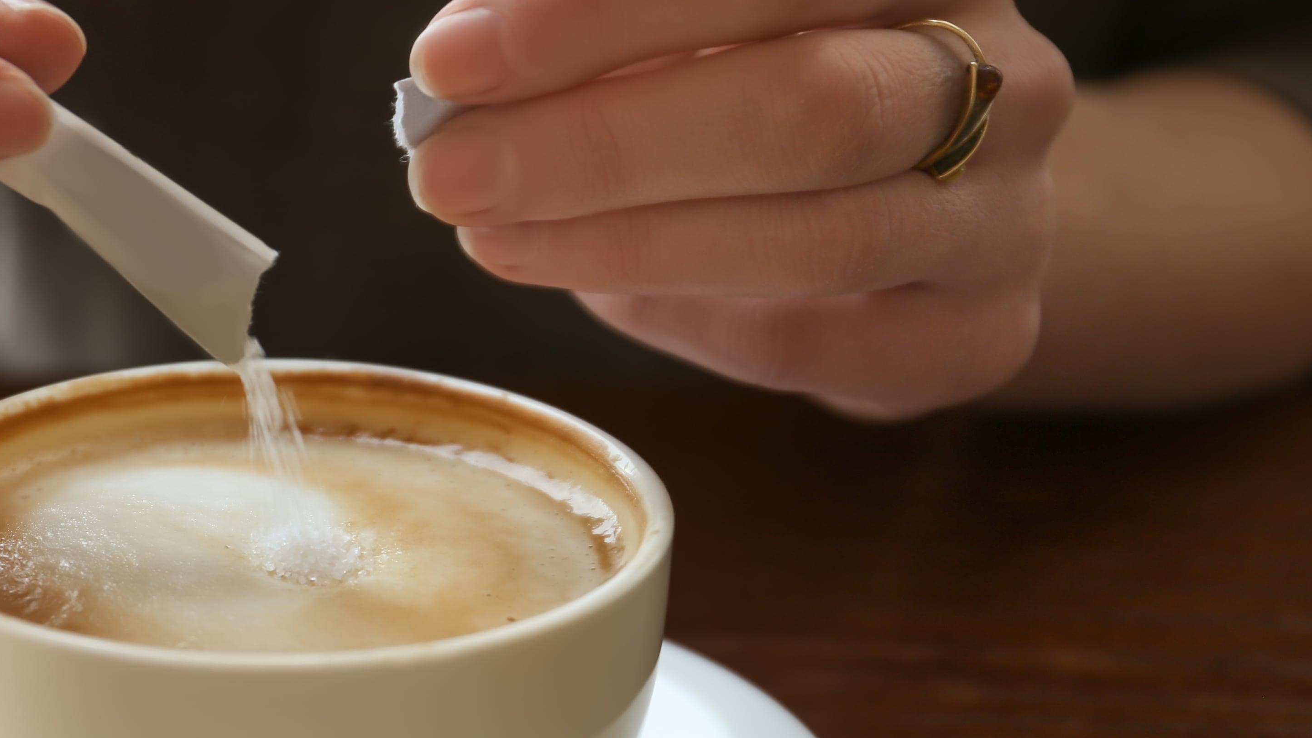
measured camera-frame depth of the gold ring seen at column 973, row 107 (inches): 14.0
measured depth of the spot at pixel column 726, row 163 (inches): 13.2
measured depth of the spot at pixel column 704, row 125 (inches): 13.0
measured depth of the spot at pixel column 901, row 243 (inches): 14.3
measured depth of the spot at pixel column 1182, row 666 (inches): 15.6
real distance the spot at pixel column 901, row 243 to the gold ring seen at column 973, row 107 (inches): 0.9
